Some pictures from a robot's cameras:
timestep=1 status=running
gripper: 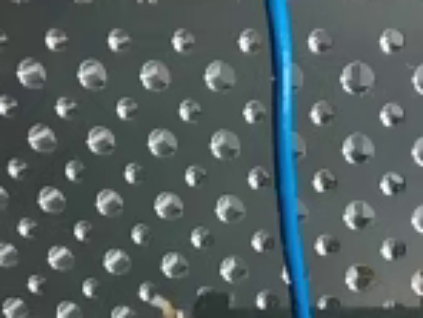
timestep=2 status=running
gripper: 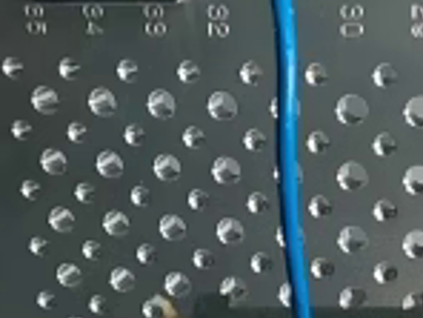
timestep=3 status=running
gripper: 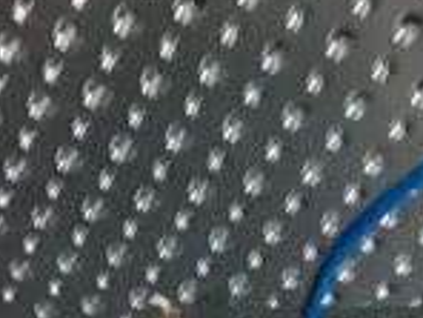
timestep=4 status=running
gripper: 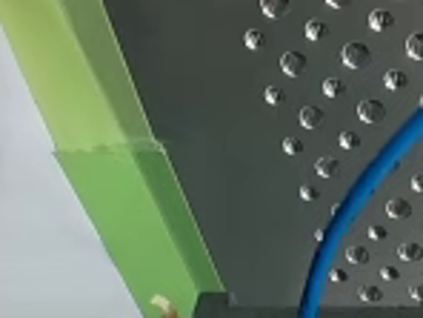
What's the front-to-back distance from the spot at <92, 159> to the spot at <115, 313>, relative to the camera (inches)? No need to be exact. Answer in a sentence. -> Seen from the camera, the spot at <115, 313> lies further off than the spot at <92, 159> by about 2 in.
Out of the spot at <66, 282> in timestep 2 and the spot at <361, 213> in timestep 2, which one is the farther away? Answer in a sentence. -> Between the spot at <66, 282> in timestep 2 and the spot at <361, 213> in timestep 2, the object deeper in the scene is the spot at <66, 282> in timestep 2.
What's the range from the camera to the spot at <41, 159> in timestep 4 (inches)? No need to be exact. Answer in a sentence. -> The depth of the spot at <41, 159> in timestep 4 is 13 in.
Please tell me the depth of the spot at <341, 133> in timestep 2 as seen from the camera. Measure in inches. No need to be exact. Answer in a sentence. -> The camera is separated from the spot at <341, 133> in timestep 2 by 10 in.
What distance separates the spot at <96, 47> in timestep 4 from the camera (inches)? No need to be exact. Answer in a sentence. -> From the lens, the spot at <96, 47> in timestep 4 is about 12 in away.
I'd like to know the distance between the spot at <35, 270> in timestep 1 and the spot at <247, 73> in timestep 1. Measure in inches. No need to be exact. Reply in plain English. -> Straight-line distance, the spot at <35, 270> in timestep 1 to the spot at <247, 73> in timestep 1: 4 in.
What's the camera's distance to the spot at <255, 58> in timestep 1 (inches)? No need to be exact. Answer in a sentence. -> The photo places the spot at <255, 58> in timestep 1 at a depth of 10 in.
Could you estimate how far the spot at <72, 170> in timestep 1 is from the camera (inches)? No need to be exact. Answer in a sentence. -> The camera is separated from the spot at <72, 170> in timestep 1 by 11 in.
